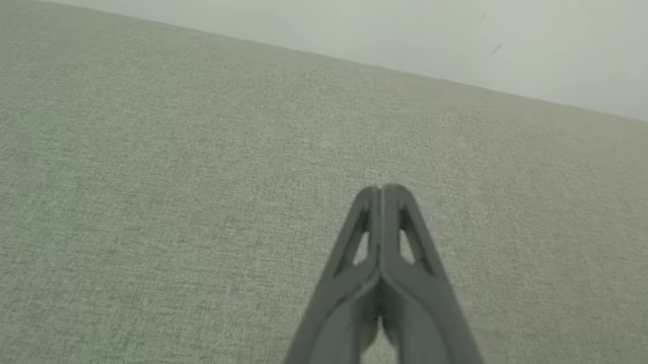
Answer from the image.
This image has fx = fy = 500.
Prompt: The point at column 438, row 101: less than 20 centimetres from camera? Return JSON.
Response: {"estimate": false}

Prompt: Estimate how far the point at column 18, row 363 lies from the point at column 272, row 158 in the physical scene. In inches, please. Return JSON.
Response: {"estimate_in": 6.3}

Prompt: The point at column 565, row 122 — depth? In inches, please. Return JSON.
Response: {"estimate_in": 17.2}

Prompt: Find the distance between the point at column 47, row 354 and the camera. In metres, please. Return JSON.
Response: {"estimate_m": 0.191}

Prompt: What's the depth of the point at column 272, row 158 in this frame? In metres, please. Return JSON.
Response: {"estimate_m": 0.297}

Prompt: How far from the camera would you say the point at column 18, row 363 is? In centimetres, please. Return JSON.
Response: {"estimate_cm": 18.7}

